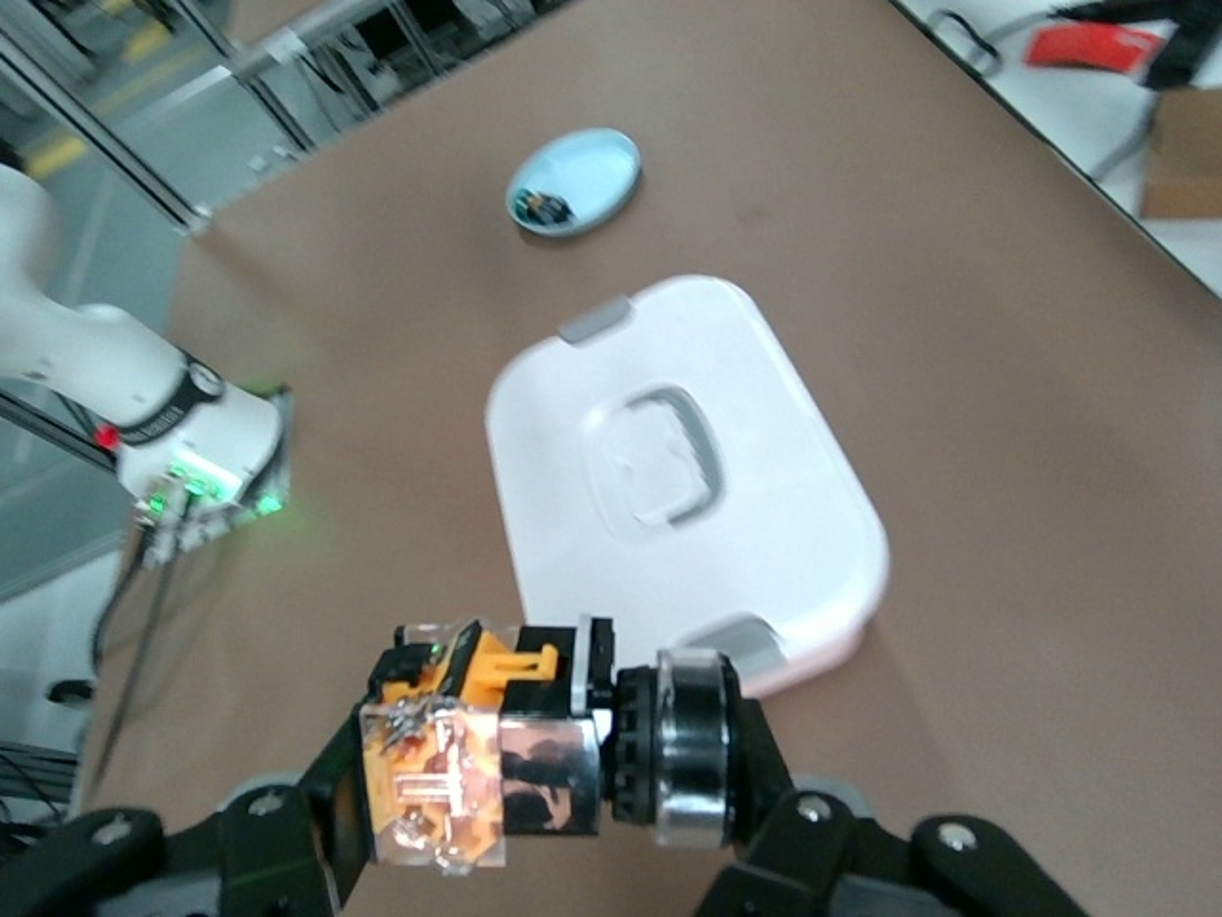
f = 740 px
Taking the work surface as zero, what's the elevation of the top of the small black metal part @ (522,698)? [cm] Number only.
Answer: 47
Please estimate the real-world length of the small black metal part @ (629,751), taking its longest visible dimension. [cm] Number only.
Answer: 3
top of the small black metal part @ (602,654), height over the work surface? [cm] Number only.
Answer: 47
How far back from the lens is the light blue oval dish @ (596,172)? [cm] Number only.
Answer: 100
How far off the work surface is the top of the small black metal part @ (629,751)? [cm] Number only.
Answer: 46
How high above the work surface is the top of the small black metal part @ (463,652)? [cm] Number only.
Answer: 48
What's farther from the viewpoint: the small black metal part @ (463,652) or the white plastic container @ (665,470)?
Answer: white plastic container
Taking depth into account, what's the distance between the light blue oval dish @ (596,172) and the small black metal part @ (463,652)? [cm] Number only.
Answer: 96
